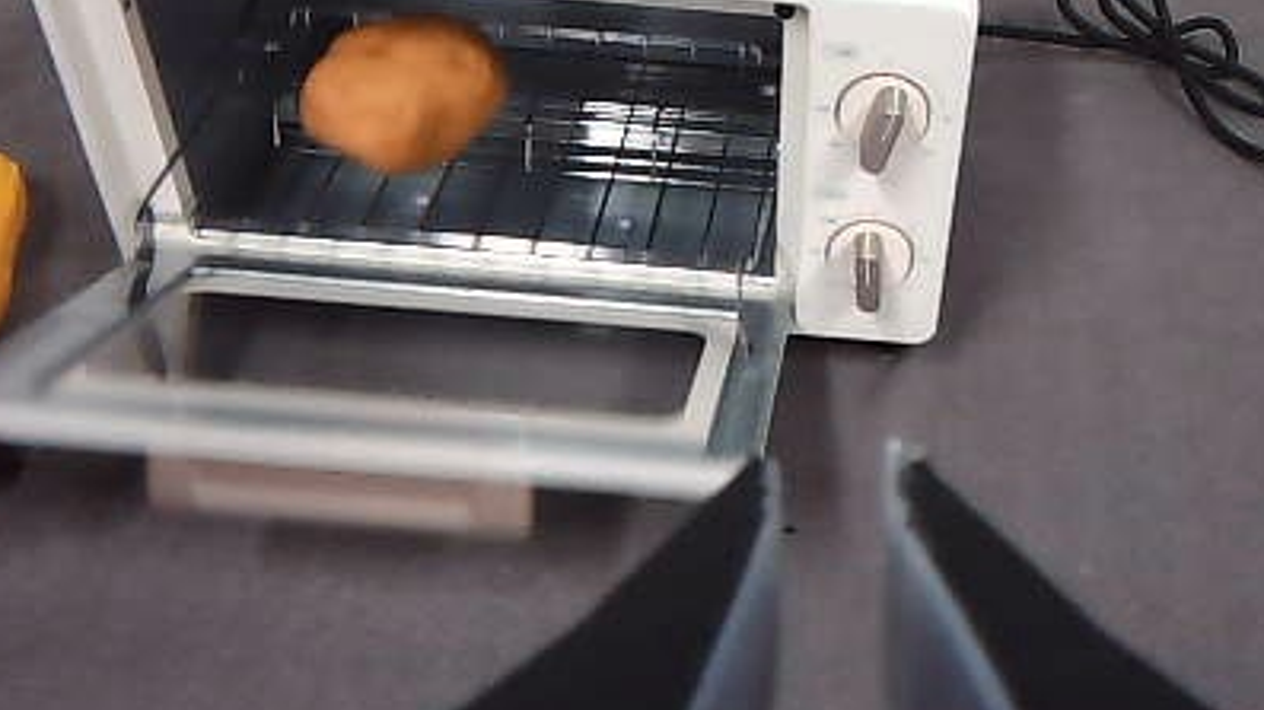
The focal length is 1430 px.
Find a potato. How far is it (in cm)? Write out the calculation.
Location: (412, 87)
Opposite edges: (342, 150), (466, 27)
Apparent size = √((466 − 342)² + (150 − 27)²) = 175 px
True size ≈ 7.4 cm
Depth = focal length × true size ÷ apparent size = 1430 × 7.4 ÷ 175 = 60.5 cm
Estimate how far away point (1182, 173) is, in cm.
81.4
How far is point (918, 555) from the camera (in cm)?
11.0
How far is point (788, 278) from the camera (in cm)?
63.2
